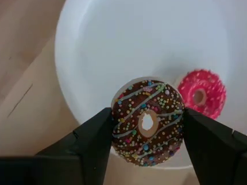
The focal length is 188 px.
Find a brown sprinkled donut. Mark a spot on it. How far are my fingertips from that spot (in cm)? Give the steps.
Where the fingertips would meet: pixel (151, 118), depth ≈ 10.9 cm
Brown sprinkled donut: pixel (148, 123), depth ≈ 9.9 cm
Forward = object depth − fingertip depth = 9.9 − 10.9 = -1.0 cm
Right of the fingertips ≈ -0.3 cm
Down from the fingertips ≈ 0.1 cm
Straight-line distance = √(forward² + right² + down²) = √((-1.0)² + (-0.3)² + 0.1²) = 1.0 cm
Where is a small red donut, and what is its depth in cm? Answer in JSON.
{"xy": [201, 93], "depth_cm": 16.5}
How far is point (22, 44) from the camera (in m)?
0.163
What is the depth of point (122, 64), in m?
0.172
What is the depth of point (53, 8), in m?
0.168
